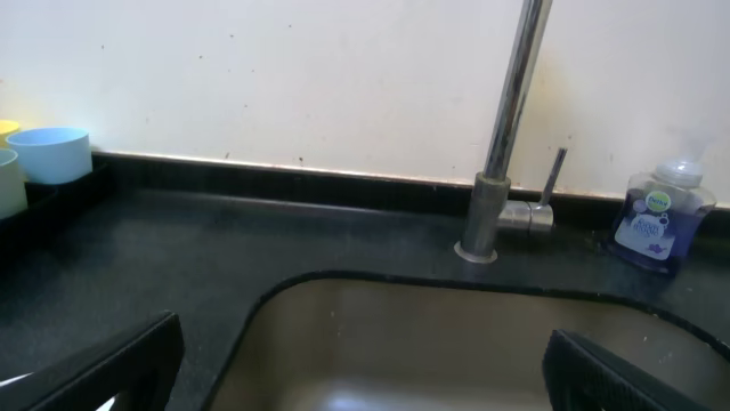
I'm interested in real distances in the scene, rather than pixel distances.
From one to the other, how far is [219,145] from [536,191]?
394mm

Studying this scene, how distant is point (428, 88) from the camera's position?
41.7 centimetres

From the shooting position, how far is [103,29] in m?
0.399

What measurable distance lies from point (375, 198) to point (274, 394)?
0.238 m

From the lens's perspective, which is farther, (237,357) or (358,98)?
(358,98)

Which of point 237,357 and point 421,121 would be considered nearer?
point 237,357

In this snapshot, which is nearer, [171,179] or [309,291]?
[309,291]

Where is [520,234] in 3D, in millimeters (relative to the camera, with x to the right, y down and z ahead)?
(162, 26, 389)

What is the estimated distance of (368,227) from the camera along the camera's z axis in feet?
1.402

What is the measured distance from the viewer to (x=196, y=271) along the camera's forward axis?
343 millimetres

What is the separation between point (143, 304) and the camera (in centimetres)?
30.4

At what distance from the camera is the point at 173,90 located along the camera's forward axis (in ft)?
1.395

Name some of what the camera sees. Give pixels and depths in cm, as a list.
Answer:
- faucet (509, 126): 34.2 cm
- soap bottle (656, 217): 38.4 cm
- blue cup (48, 154): 38.3 cm

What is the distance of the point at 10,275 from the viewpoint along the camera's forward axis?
0.323m

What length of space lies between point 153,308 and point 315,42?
0.994ft

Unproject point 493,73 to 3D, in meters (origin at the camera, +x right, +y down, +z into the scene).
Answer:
(0.141, -0.150, 0.409)

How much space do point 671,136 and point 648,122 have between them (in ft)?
0.115

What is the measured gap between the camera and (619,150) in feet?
1.456
